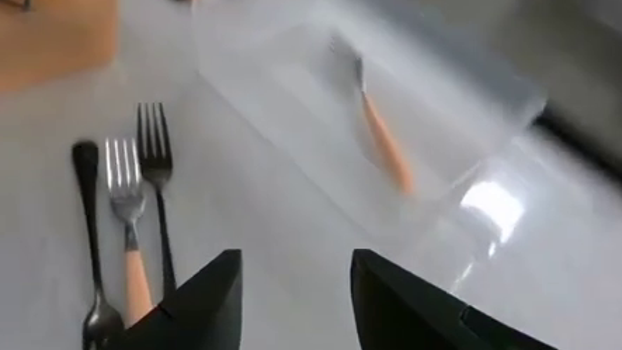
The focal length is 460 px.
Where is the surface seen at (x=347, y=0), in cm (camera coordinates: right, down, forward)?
(3.7, -18.2, 49.2)

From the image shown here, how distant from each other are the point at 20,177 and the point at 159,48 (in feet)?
0.596

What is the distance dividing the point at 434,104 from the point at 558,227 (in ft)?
0.502

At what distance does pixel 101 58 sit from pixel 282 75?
0.540ft

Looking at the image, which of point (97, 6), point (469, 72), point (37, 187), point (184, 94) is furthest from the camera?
point (469, 72)

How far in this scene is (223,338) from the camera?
77 mm

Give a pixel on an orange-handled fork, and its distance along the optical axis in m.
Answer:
(132, 232), 0.301 m

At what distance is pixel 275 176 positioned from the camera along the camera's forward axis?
364 mm

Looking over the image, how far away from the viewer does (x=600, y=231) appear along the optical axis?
16.11 inches

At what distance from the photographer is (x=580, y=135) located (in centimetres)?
46.9

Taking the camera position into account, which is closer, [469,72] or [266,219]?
[266,219]

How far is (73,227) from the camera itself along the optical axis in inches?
11.68

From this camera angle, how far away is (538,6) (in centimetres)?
260.0

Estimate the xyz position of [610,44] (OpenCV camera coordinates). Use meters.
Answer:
(1.499, -0.656, 2.492)

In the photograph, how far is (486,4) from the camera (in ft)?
8.188

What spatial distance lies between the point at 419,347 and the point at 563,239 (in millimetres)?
373

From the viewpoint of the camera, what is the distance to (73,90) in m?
0.372

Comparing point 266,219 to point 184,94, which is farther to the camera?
point 184,94
